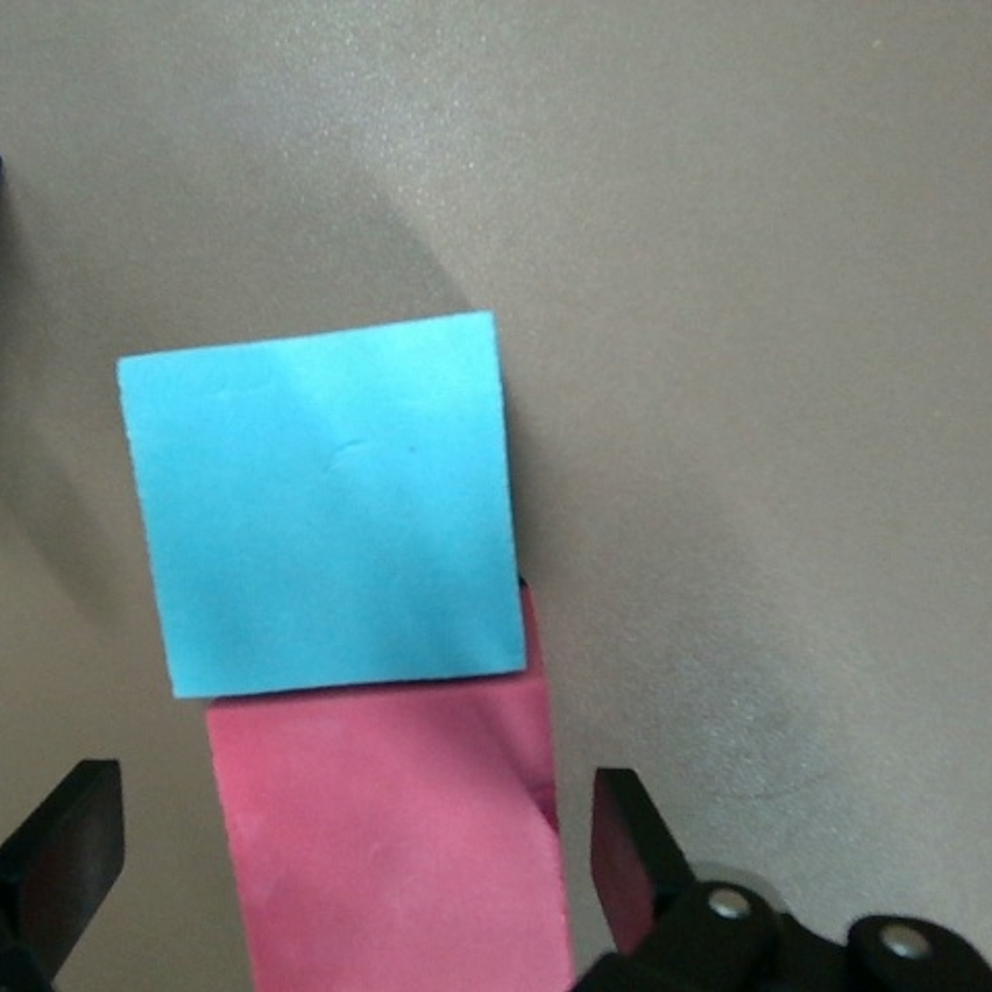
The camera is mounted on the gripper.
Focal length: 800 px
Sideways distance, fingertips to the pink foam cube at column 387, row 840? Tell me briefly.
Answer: 0.6 centimetres to the right, more or less.
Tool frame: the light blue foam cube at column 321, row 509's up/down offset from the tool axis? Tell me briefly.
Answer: Just 6.4 centimetres up.
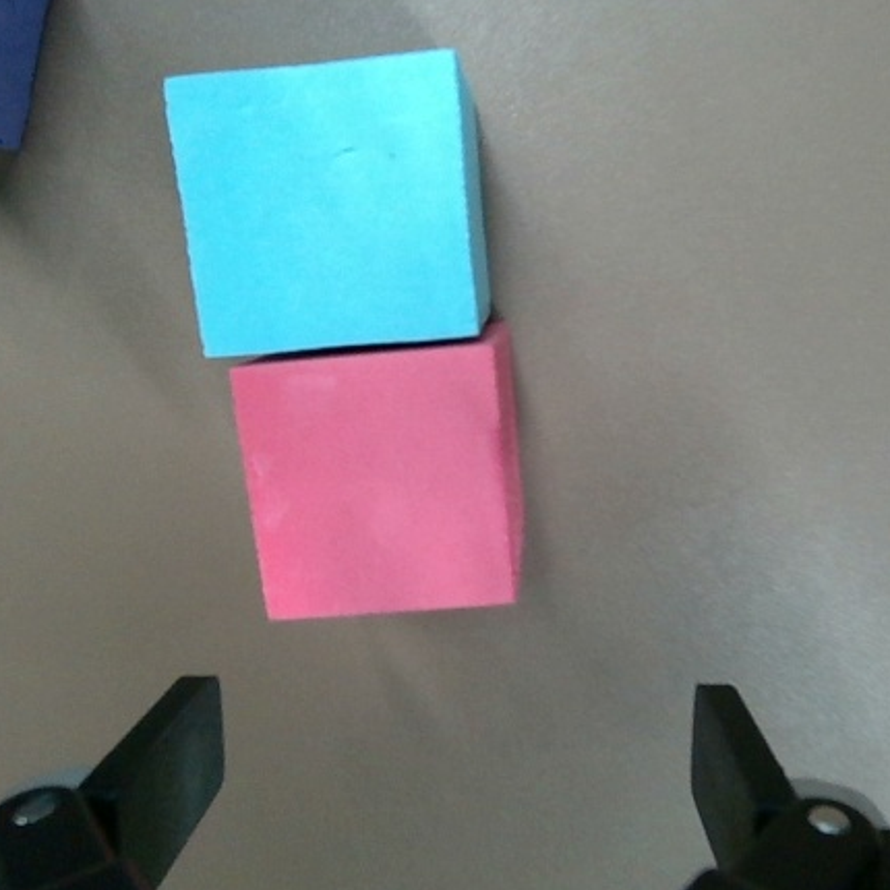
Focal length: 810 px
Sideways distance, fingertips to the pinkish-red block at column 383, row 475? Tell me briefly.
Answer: 1.8 centimetres to the left, more or less.
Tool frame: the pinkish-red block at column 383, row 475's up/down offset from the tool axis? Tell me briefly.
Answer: Just 4.8 centimetres up.
